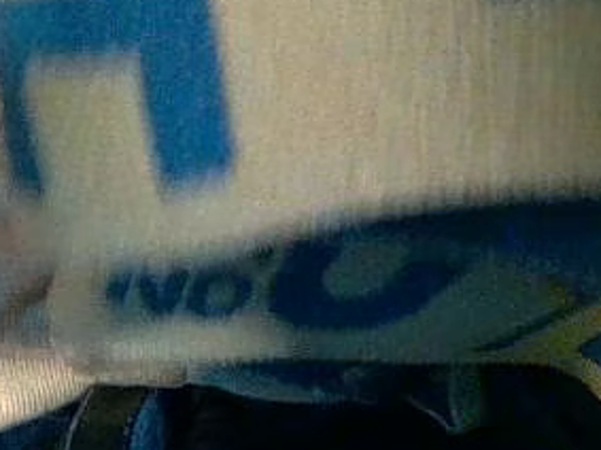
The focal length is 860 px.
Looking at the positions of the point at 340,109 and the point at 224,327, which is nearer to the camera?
the point at 340,109

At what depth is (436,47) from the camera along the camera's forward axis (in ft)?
0.195

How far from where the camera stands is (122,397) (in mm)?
88

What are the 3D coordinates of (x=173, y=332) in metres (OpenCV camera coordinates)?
(-0.012, 0.010, 0.081)

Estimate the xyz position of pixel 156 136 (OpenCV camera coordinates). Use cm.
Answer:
(-1.0, -0.6, 6.0)

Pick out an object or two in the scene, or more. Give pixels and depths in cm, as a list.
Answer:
- tan cloth (264, 43): 5.9 cm

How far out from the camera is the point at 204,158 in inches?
2.20

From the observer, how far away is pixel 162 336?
0.080 metres

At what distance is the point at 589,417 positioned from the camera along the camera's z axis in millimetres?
93

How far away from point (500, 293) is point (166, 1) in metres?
0.043

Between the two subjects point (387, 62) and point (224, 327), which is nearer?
point (387, 62)

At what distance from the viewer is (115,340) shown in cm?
8.0

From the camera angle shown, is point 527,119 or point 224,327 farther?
point 224,327

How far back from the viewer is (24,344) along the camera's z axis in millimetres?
84

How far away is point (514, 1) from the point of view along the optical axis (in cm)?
5.9
